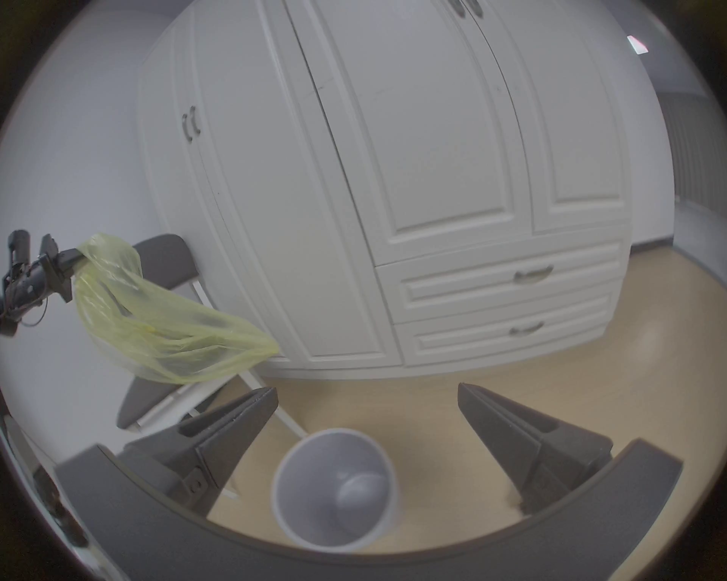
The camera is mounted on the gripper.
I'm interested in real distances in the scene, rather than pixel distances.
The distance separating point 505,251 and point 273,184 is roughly 58.2 cm.
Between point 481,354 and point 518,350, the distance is 13.7 cm.
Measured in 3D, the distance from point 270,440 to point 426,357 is 63.4 cm.
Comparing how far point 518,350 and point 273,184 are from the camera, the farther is point 518,350.
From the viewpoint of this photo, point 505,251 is 39.5 cm away.
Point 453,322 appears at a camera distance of 51.5 cm.
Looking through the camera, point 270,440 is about 56.6 cm away.
